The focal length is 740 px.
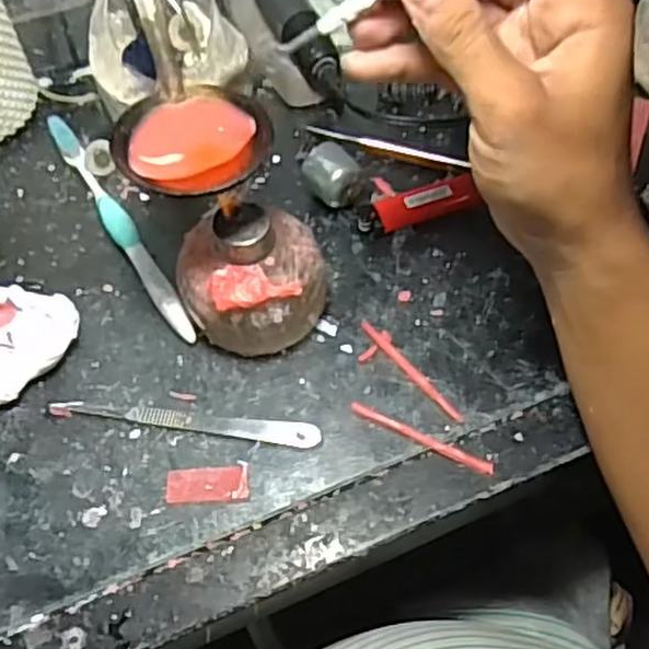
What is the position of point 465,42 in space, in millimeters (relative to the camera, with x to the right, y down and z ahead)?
(52, -102, 277)

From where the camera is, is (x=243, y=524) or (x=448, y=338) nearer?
(x=243, y=524)

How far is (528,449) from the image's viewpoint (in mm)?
375

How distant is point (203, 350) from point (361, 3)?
0.647ft

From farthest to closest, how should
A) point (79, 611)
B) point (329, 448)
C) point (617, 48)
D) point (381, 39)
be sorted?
point (329, 448) → point (79, 611) → point (381, 39) → point (617, 48)

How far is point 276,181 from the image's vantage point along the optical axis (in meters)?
0.481

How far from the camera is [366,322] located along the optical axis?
0.420 metres

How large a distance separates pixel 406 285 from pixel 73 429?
19.6 centimetres

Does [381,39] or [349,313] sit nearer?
[381,39]

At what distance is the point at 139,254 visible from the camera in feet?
1.451

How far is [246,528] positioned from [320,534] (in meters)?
0.036

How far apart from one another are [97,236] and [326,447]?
193 mm

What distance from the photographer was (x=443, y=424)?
0.382 metres

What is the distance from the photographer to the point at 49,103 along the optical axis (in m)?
0.519

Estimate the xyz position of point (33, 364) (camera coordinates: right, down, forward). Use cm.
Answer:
(-15.0, 2.2, 40.3)

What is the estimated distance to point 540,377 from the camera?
0.396m

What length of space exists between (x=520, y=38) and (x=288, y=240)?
14.7cm

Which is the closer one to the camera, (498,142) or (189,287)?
(498,142)

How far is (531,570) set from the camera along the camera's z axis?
1.600 ft

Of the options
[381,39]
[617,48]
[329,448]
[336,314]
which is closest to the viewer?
[617,48]

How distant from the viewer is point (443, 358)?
0.405 m

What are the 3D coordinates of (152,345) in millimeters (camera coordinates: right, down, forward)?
(-93, 12, 419)

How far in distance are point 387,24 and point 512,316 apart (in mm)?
178
